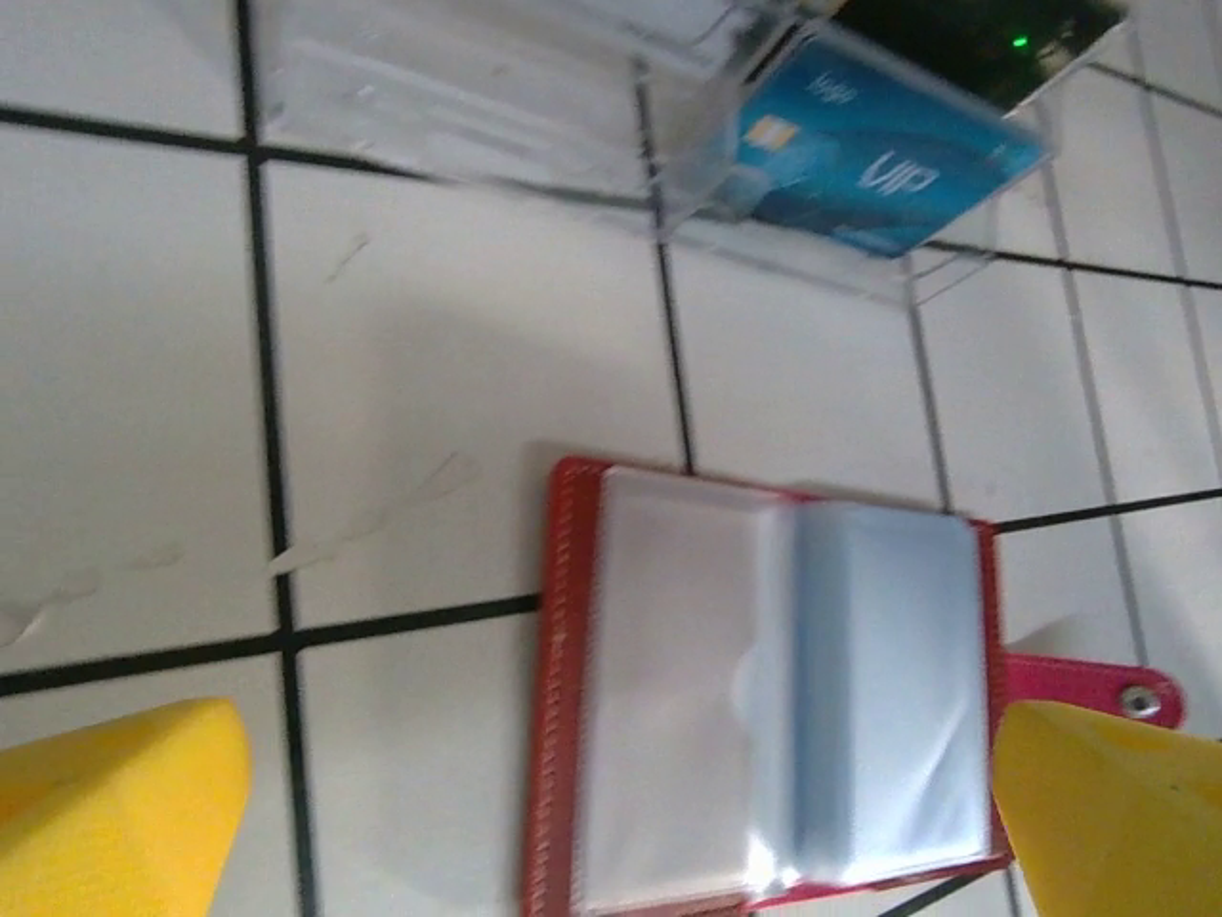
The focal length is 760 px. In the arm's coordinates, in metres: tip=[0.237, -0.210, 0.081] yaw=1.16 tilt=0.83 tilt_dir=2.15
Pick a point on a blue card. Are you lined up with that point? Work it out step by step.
Blue card: at (869, 155)
Where the gripper would land if it went straight down: (435, 689)
Gap right in the image ≈ 0.097 m
Gap up in the image ≈ 0.131 m
Image right, in the arm's axes = (cos(yaw), sin(yaw)) = (cos(1.16), sin(1.16)) = (0.399, 0.917)
Image up, in the arm's axes = (-sin(yaw), cos(yaw)) = (-0.917, 0.399)
Move = gap right × image right + gap up × image up = 0.097 × (0.399, 0.917) + 0.131 × (-0.917, 0.399) = (-0.081, 0.141) m
New position = tip + move = (0.237, -0.210) + (-0.081, 0.141) = (0.156, -0.069) m
Length of the move = √((-0.081)² + 0.141²) = 0.163 m
Lined up (within 0.02 m)? 0.163 ≥ 0.02, so no
